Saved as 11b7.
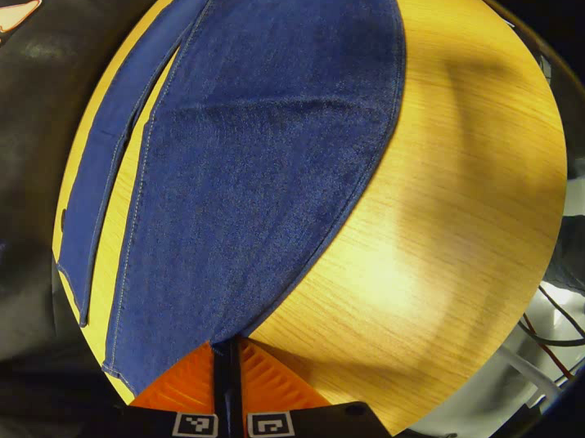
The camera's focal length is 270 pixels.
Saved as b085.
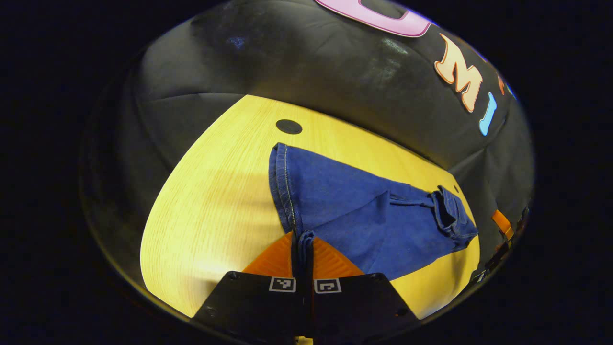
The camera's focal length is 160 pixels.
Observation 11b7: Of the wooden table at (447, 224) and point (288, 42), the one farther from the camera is point (288, 42).
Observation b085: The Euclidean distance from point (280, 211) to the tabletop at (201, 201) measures 0.097 metres.
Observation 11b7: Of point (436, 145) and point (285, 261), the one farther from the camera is point (285, 261).
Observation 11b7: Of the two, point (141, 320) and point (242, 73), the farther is point (141, 320).
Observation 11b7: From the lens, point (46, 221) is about 0.471 metres away.
